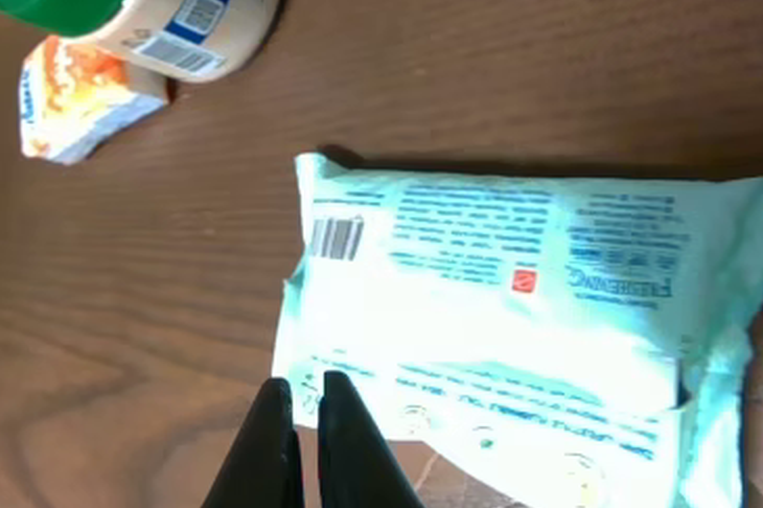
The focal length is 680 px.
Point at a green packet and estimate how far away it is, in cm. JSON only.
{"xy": [527, 308], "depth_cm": 15.2}
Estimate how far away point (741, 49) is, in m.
0.15
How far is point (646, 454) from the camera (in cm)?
13.4
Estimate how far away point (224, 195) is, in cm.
25.5
